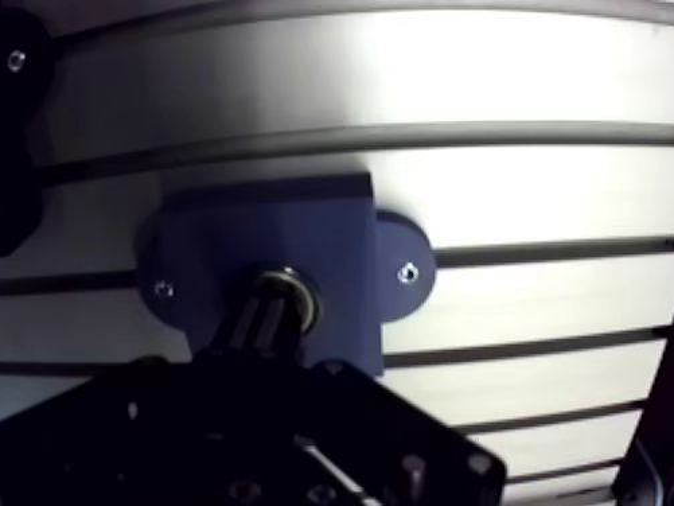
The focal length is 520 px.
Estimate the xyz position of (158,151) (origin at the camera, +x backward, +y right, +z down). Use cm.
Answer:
(-19.0, -7.0, -4.0)

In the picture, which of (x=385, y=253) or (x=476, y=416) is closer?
(x=385, y=253)

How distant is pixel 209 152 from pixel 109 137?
40 millimetres

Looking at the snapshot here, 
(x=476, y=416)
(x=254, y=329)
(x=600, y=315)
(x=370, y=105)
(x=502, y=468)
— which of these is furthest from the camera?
(x=476, y=416)

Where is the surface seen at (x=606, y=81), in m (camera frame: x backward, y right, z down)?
(-0.165, 0.099, -0.065)

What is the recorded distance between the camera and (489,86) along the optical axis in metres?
0.17

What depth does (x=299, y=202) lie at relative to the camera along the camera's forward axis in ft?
0.55

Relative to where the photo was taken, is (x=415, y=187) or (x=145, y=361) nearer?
(x=145, y=361)

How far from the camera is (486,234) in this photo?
0.20 m

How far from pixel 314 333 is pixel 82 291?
11.0 cm

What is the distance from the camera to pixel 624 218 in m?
0.19

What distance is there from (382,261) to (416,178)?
0.03 meters

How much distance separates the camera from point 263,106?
175mm

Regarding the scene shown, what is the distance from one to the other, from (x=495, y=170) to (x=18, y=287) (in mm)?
222

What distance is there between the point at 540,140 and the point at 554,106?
0.050 feet

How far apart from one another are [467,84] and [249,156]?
3.26 inches

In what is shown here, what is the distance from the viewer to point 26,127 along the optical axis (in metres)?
0.18

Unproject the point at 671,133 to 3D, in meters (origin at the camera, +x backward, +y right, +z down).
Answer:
(-0.179, 0.140, -0.051)

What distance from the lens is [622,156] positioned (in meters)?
0.18

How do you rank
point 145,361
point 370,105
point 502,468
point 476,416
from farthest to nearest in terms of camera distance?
point 476,416
point 370,105
point 145,361
point 502,468

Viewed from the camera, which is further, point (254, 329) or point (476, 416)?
point (476, 416)

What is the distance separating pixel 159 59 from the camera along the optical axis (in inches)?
6.57

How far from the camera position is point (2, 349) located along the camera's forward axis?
0.23m
